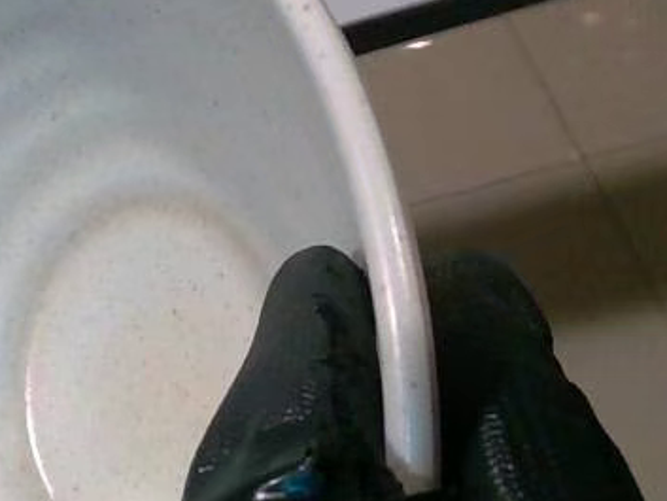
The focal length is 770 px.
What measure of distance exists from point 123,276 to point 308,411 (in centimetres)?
8.5

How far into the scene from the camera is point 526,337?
0.228ft

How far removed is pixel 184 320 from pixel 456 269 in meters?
0.067

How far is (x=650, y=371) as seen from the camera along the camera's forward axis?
91.9 centimetres

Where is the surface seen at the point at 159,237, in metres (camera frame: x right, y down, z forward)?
(-0.031, -0.002, 0.135)

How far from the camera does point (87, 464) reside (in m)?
0.141

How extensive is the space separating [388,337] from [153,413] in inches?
3.21

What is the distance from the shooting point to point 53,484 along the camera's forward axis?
145 millimetres

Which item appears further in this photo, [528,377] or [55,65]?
[55,65]

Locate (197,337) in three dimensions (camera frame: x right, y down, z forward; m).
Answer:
(-0.023, 0.015, 0.130)

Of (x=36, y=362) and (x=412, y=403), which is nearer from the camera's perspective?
(x=412, y=403)

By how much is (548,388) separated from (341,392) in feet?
0.057

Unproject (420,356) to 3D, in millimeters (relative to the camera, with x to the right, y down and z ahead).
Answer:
(7, 9, 64)

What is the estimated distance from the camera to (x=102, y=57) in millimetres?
129

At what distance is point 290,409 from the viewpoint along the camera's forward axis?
6.4cm

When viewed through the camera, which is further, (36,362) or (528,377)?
(36,362)

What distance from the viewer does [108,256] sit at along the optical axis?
14.1 cm

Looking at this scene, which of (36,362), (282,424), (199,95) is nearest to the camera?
(282,424)

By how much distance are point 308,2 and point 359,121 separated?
0.048 feet

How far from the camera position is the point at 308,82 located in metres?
0.072

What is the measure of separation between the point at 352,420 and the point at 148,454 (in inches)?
3.24

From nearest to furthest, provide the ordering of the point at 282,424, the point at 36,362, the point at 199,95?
the point at 282,424, the point at 199,95, the point at 36,362

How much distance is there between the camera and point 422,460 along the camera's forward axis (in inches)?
2.43
